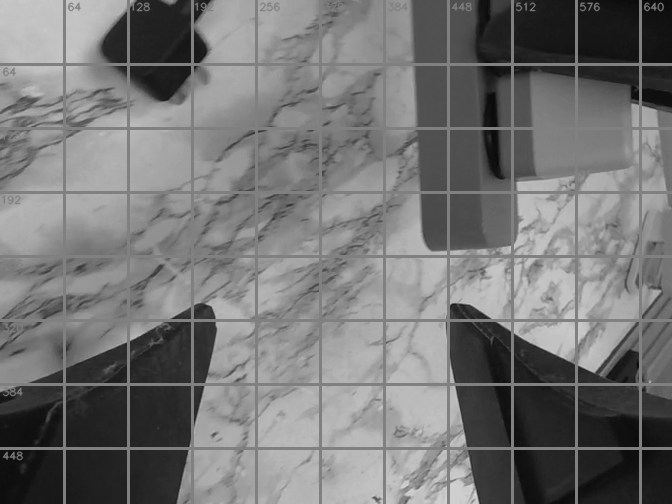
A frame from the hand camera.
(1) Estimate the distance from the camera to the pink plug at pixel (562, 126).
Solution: 15.9 centimeters
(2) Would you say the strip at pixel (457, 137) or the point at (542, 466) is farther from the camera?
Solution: the strip at pixel (457, 137)
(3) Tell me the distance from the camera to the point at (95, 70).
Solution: 20.3 centimeters
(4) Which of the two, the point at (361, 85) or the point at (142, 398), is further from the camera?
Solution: the point at (361, 85)
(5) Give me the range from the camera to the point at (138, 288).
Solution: 21.7 centimeters
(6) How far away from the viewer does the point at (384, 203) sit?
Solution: 29.8 centimeters
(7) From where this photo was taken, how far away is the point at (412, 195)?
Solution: 31.0 centimeters
